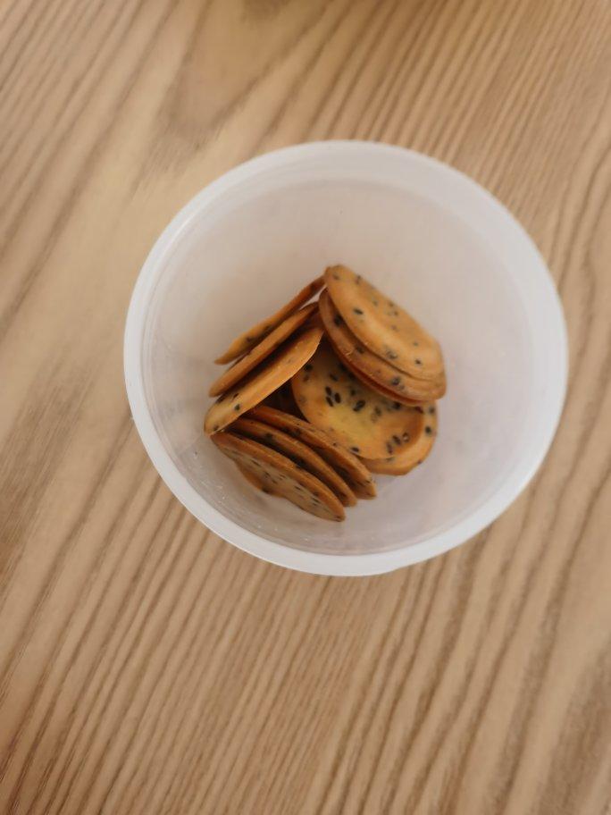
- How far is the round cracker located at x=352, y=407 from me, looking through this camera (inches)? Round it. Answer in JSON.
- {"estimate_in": 14}
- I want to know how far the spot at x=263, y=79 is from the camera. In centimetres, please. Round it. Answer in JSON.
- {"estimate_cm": 37}
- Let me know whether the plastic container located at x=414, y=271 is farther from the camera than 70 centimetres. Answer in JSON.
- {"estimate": false}
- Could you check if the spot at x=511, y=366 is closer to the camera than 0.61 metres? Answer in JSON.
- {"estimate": true}
